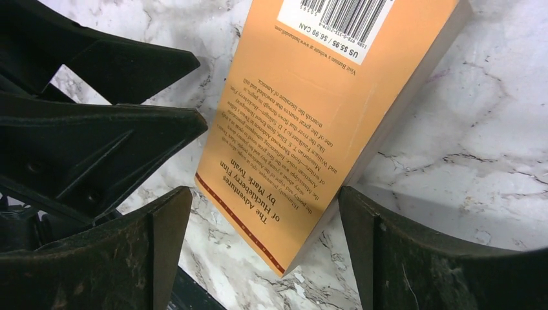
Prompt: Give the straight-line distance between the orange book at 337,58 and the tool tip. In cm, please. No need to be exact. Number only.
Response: 8

